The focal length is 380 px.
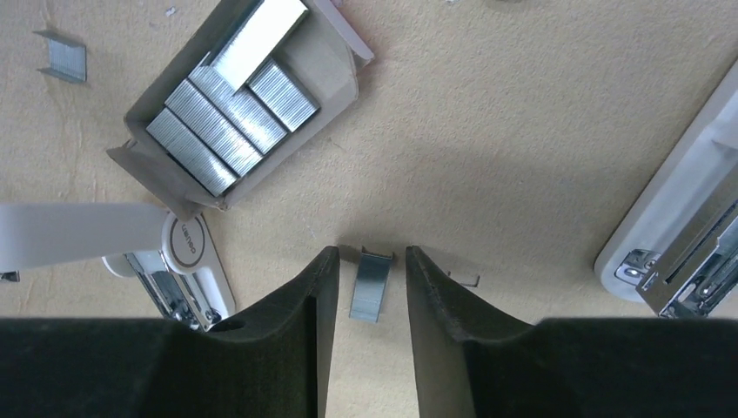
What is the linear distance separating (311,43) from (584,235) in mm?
120

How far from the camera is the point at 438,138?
5.15 inches

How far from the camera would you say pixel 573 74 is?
0.12 m

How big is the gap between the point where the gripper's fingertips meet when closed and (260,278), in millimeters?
53

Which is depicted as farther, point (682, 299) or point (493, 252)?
point (493, 252)

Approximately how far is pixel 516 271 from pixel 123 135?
161 millimetres

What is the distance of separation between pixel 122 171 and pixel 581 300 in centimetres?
19.3

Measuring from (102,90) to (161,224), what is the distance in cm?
5.2

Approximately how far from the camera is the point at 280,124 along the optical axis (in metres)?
0.13

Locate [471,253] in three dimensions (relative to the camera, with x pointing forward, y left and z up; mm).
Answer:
(151, -38, -15)

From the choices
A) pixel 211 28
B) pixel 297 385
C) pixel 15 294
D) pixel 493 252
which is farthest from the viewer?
pixel 15 294

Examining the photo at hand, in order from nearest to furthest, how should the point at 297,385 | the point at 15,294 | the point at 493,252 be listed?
the point at 297,385, the point at 493,252, the point at 15,294

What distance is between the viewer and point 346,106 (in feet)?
0.39

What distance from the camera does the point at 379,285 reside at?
15.3cm

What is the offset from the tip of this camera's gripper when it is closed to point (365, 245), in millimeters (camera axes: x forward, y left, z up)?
(3, 3, 3)

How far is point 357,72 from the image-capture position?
12.1cm

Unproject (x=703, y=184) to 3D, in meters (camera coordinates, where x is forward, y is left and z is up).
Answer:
(0.118, -0.103, 0.010)

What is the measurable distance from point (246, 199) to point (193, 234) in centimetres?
2.5

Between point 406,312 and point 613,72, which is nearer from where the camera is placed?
point 613,72

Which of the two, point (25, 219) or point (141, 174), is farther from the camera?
point (141, 174)

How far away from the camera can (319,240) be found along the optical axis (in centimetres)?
15.4

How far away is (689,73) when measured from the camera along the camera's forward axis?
0.378 ft

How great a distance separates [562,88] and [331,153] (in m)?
0.08

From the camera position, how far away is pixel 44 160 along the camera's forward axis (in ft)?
0.48

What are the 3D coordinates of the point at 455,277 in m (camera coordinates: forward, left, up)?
(0.157, -0.033, -0.026)

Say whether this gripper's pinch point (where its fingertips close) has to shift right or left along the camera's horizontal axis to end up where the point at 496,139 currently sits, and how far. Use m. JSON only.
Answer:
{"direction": "right", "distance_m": 0.043}

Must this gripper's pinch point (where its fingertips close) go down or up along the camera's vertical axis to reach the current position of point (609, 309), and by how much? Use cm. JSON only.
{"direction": "down", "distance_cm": 2.4}
